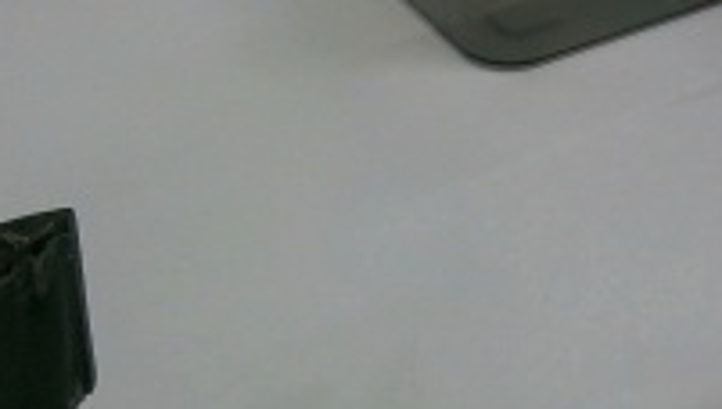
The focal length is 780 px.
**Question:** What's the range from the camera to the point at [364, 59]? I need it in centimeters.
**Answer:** approximately 28.9cm

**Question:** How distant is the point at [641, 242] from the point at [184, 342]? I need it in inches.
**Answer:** approximately 4.9in

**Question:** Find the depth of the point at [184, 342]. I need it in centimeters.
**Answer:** approximately 20.1cm

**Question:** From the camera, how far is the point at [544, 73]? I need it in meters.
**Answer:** approximately 0.272m

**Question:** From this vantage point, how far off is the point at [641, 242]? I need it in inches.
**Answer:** approximately 8.2in

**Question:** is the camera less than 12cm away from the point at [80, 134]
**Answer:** no

